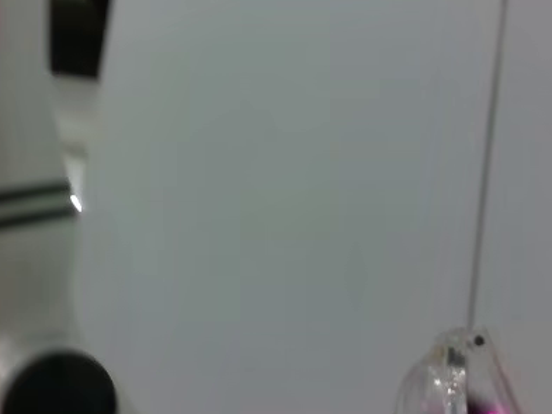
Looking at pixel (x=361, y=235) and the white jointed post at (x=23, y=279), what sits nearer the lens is the white jointed post at (x=23, y=279).
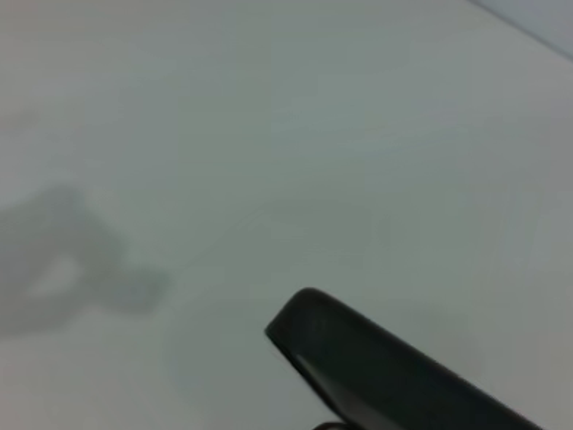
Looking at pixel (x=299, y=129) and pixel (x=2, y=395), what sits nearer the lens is pixel (x=2, y=395).
